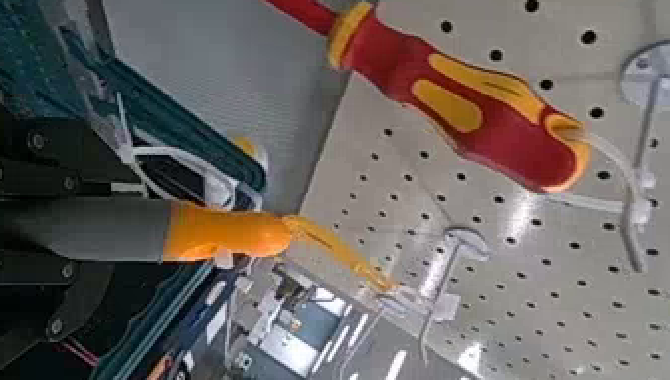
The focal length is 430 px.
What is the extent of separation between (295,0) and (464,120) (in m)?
0.076

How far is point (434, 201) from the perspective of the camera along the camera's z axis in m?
0.328

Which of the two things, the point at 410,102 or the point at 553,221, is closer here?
the point at 410,102

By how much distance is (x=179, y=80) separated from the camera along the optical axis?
0.433 m

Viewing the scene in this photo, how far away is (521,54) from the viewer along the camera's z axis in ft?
0.724

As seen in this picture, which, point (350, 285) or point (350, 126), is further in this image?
point (350, 285)

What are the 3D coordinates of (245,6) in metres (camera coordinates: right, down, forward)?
(-0.067, -0.136, 0.325)

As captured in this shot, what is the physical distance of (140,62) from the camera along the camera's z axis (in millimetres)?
446

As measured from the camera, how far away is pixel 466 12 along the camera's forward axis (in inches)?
8.65

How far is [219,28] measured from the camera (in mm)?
355

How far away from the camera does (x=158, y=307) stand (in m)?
0.183

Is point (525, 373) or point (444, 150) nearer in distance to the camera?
point (444, 150)

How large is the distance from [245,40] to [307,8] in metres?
0.203

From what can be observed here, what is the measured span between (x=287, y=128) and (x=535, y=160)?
0.921 feet

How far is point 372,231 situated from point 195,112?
228 millimetres

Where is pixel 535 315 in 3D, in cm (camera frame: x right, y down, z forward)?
(17.0, 10.7, 36.6)

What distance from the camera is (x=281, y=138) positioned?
41.8 cm
